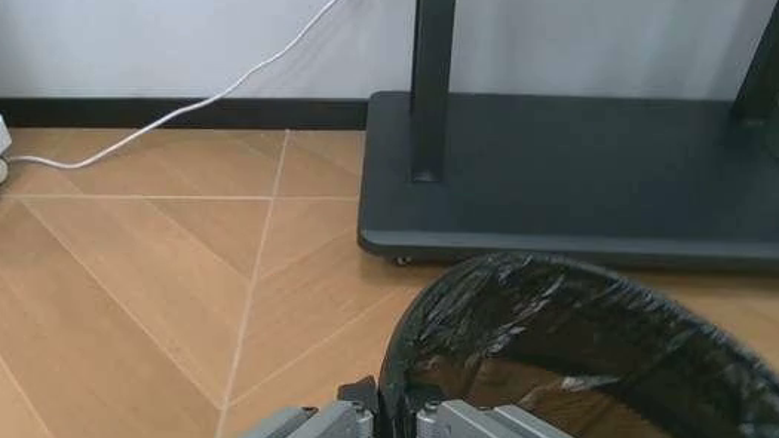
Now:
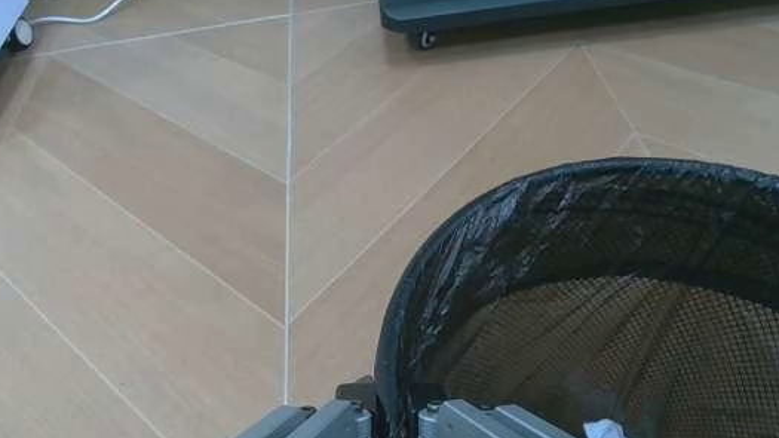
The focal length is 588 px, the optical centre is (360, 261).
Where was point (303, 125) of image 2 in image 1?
[256, 336]
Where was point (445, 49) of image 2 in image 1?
[422, 270]
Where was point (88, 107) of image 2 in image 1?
[37, 269]
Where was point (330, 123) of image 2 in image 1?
[284, 340]
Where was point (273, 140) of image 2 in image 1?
[220, 350]
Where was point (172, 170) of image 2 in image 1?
[103, 367]
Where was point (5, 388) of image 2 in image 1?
out of view
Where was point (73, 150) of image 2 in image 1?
[4, 321]
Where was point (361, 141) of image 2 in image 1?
[313, 370]
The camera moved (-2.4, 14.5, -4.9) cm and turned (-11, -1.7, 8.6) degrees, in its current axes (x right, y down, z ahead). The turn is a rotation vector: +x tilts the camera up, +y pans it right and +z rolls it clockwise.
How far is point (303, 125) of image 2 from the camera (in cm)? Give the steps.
In image 1: (256, 336)
Lens distortion: small
Without the rotation = (256, 336) rotated by (11, 1.7, -8.6) degrees = (278, 236)
Shift in y = 236 - 125 = 111 px
Pixels from centre = 236 - 261 = -25 px
Depth = (focal length * move down - pixels from centre * move ahead) / shift = (588 * 14.5 - (-25) * (-4.9)) / 111 = (8526 - 122.5) / 111 = 8403.5 / 111 = 75.7 cm
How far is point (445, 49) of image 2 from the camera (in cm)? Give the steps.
In image 1: (422, 270)
Lens distortion: small
Without the rotation = (422, 270) rotated by (11, 1.7, -8.6) degrees = (433, 145)
Shift in y = 145 - 49 = 96 px
Pixels from centre = 145 - 261 = -116 px
Depth = (focal length * move down - pixels from centre * move ahead) / shift = (588 * 14.5 - (-116) * (-4.9)) / 96 = (8526 - 568.4) / 96 = 7957.6 / 96 = 82.9 cm
